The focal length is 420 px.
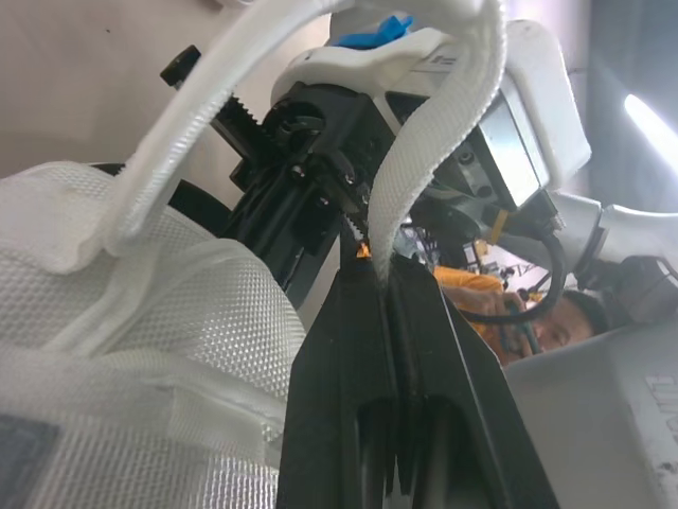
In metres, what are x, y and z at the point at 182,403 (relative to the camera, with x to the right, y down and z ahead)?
(-0.032, 0.029, 0.081)

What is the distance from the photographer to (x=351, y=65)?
0.136 meters

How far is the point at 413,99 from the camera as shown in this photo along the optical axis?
12.2 centimetres

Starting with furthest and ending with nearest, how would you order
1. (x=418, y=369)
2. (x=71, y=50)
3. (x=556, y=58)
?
(x=71, y=50) → (x=556, y=58) → (x=418, y=369)

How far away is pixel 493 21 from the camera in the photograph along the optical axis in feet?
0.210

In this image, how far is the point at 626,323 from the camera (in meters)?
0.314

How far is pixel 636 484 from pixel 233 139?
304 millimetres

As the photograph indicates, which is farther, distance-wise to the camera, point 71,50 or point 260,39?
point 71,50

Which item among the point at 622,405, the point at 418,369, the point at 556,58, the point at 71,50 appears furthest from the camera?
the point at 622,405

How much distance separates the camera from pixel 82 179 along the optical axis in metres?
0.089

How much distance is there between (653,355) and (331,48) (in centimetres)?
29.9

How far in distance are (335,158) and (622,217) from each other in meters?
0.303

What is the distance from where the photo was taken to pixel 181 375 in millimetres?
82

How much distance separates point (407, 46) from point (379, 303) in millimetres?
89

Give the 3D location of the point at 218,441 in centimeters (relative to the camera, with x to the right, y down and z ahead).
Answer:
(-2.5, 3.8, 8.4)

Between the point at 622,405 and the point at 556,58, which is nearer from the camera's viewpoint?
the point at 556,58

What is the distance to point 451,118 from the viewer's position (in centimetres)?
7.4

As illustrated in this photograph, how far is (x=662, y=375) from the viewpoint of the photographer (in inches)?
11.01

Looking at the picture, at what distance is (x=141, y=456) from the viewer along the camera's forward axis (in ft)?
0.235

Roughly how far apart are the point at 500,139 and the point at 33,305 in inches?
4.21

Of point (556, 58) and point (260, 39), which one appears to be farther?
point (556, 58)

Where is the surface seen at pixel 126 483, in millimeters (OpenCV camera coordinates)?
(-36, 38, 69)

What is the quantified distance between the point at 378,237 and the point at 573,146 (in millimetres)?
67
